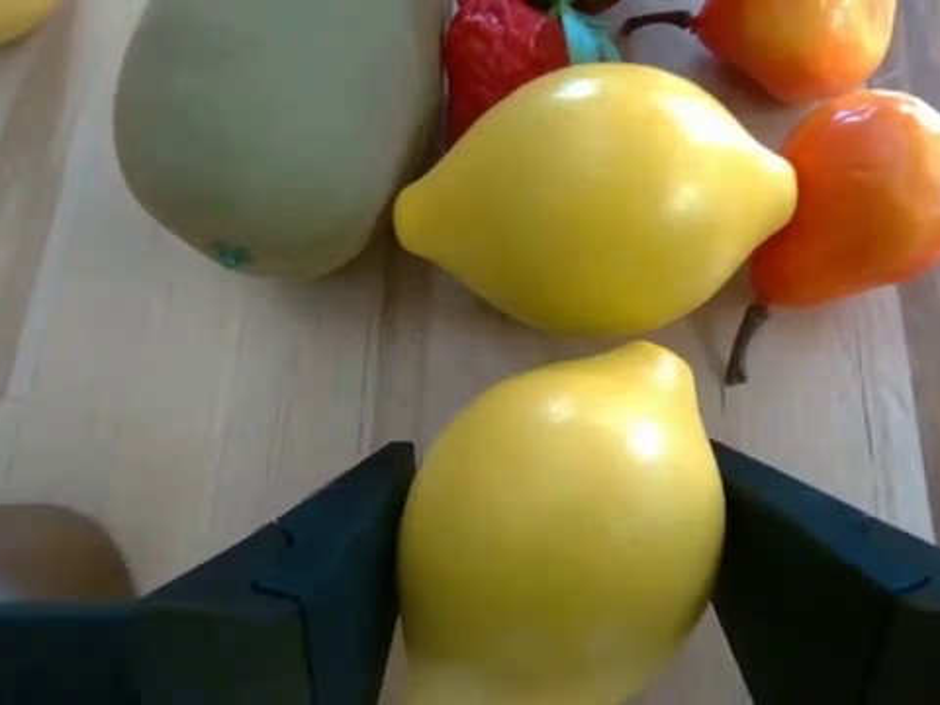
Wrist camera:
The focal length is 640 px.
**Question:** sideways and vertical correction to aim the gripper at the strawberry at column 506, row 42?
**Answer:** left: 0.9 centimeters and up: 6.7 centimeters

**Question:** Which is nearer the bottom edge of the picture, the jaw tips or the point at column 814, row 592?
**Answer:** the point at column 814, row 592

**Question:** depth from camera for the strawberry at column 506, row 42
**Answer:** 10.9 centimeters

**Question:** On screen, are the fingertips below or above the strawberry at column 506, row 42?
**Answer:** below

